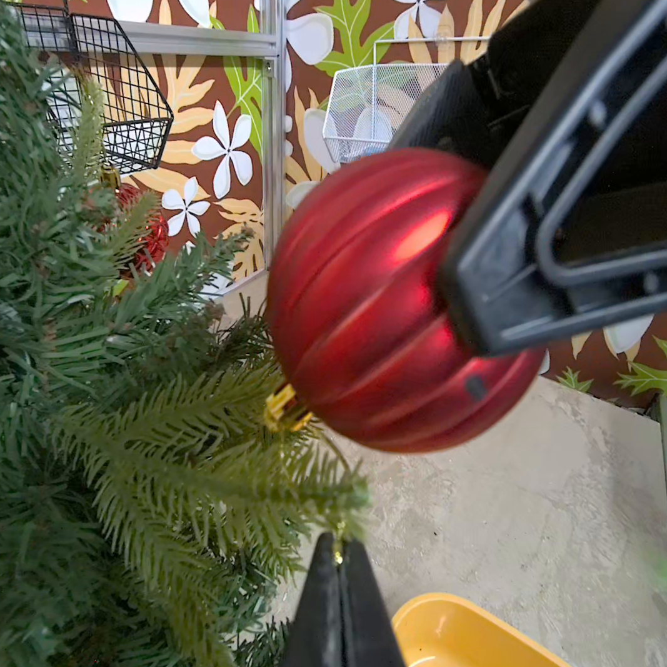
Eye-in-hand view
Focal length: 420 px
By how much should the gripper move forward to bring its tips level with the yellow tray seen at (472,660)?
A. 21.4 centimetres B. 71.8 centimetres C. 11.7 centimetres D. 39.3 centimetres
Answer: C
Give me the fingertip distance to the faceted red ornament seen at (380,368).
A. 5.2 centimetres B. 2.5 centimetres
Answer: A
Tell me whether the yellow tray seen at (472,660) is above or below the gripper axis in the wrist view, and how far.
A. down: 27.8 centimetres B. up: 27.8 centimetres
Answer: A
hmm, the yellow tray seen at (472,660)... left of my hand or right?
A. right B. left
Answer: A
